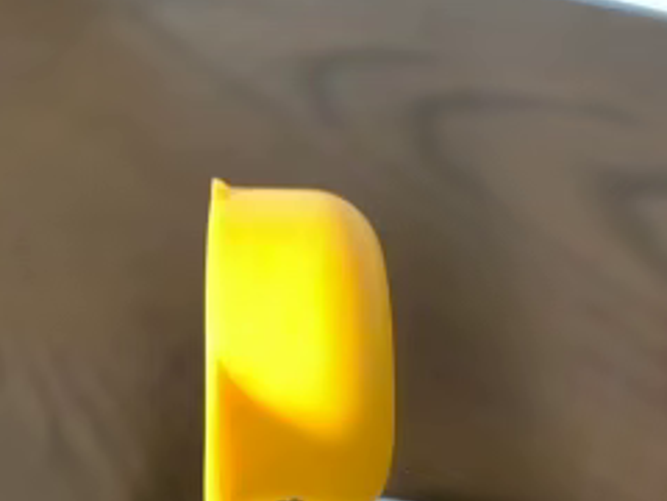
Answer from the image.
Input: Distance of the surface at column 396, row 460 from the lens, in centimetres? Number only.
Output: 35.5
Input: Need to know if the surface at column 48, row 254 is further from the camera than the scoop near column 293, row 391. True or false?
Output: True.
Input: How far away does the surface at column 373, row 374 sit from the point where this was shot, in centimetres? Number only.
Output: 14.1
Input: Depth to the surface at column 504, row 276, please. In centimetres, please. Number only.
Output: 39.6
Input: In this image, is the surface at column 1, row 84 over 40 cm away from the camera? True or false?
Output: True.
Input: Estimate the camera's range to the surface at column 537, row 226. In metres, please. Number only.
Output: 0.409
